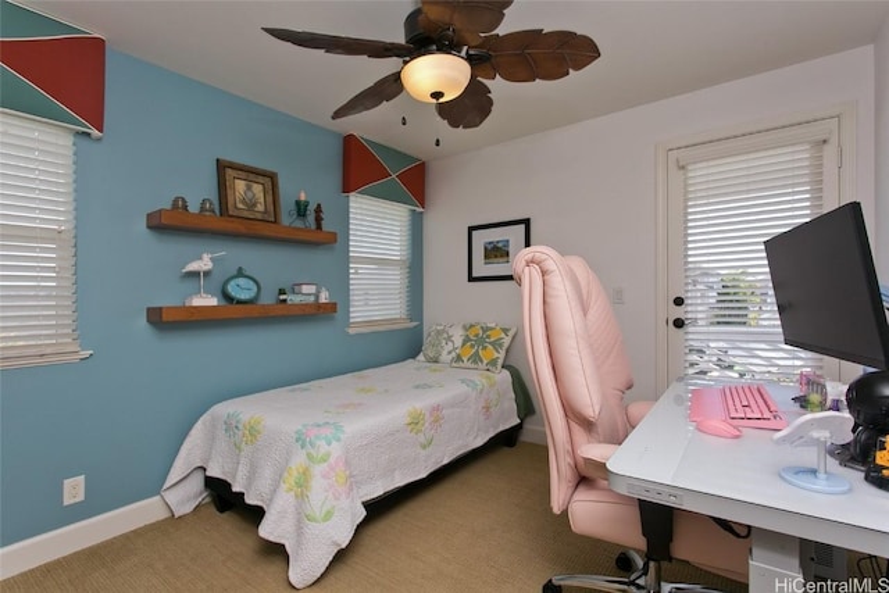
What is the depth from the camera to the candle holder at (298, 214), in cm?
293.0
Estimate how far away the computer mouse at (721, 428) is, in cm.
114.5
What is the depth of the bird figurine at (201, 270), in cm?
235.7
